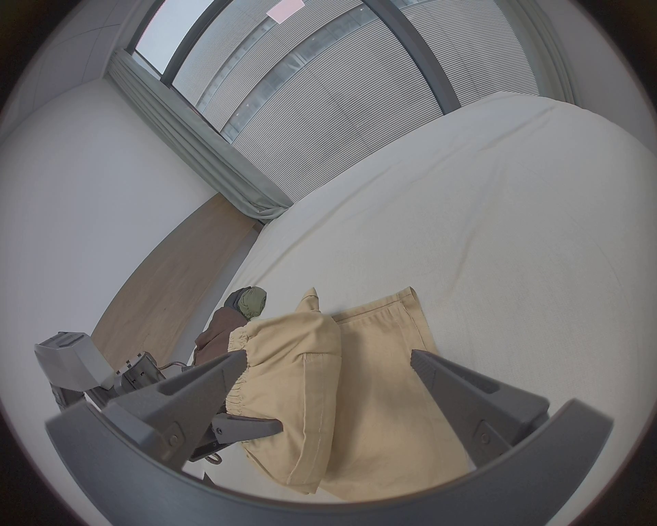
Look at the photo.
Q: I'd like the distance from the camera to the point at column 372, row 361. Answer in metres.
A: About 0.224 metres from the camera.
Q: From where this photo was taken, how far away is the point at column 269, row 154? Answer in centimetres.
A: Close to 113.1 centimetres.
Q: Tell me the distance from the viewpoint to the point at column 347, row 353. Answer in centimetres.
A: I'd say 25.2 centimetres.
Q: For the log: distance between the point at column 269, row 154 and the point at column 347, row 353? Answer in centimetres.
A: About 135.7 centimetres, straight-line.
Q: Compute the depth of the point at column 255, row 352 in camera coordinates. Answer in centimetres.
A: 15.7 centimetres, roughly.
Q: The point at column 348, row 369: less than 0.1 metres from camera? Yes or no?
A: No.
